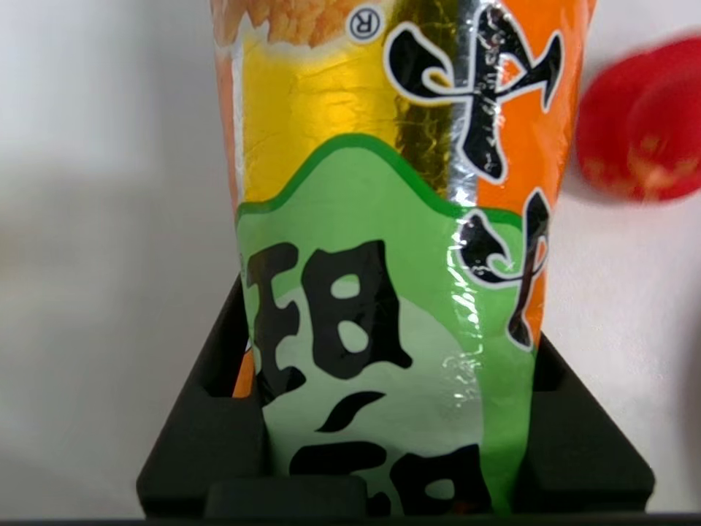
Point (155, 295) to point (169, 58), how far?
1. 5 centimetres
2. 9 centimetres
2
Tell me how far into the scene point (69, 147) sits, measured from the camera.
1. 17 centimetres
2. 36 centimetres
1
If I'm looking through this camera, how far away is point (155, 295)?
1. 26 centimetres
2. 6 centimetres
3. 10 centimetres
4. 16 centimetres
4
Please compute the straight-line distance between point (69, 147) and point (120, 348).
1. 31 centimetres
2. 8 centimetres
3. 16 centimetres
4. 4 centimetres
2
